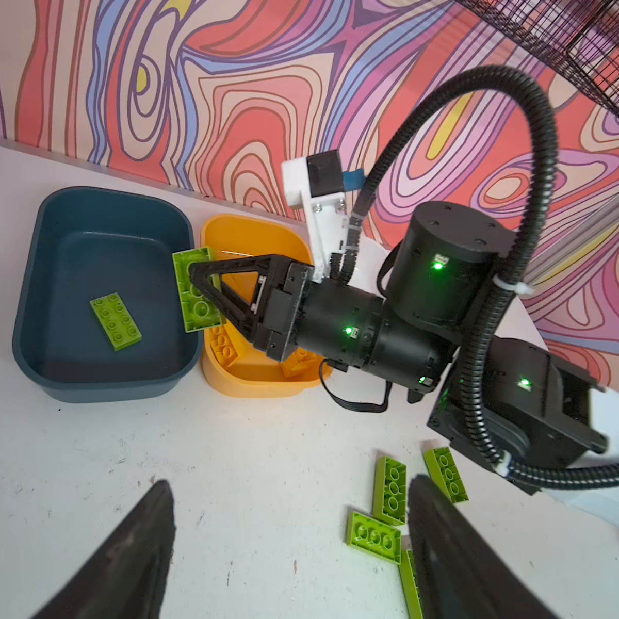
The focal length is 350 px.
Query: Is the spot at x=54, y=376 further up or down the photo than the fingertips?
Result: up
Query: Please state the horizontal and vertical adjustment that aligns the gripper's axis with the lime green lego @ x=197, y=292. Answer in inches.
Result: left 2.9; down 1.6
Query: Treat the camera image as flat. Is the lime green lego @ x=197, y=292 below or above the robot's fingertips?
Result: above
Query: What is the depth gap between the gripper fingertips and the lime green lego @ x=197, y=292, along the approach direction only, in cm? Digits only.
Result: 21.3
